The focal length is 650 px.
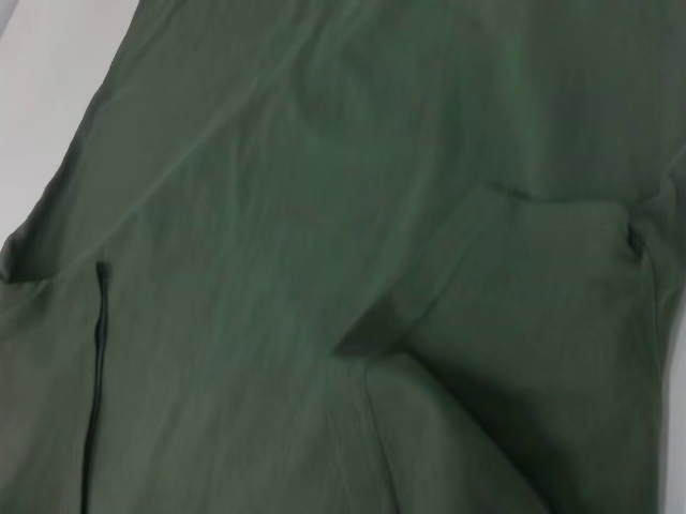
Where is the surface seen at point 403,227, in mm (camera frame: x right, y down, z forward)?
(25, -15, 294)

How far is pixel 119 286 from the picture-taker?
421 mm

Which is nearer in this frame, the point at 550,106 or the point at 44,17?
the point at 550,106

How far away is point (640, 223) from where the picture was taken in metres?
0.224

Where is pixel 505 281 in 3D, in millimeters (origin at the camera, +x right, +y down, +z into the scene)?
(59, 8, 248)

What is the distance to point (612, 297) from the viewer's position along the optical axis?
0.218m

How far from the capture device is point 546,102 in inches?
10.79

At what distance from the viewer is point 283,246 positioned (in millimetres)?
340

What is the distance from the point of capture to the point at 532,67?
289 mm

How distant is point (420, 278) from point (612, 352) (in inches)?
3.39

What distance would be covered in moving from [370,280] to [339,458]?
3.09 inches

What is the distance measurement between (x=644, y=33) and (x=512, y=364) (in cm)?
14.3

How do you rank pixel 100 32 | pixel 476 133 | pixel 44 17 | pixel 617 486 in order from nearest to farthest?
pixel 617 486 → pixel 476 133 → pixel 100 32 → pixel 44 17

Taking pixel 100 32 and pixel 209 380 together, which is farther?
pixel 100 32

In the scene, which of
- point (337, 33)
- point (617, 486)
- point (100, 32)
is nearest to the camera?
point (617, 486)

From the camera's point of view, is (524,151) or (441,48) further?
(441,48)

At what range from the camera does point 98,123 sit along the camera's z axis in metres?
0.561

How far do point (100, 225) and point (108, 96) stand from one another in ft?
0.511

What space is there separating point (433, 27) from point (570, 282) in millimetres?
179

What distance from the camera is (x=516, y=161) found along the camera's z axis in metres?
0.270

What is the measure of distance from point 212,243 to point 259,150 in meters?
0.063

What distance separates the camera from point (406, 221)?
0.295 m

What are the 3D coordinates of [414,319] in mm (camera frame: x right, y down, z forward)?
(27, 25, 268)
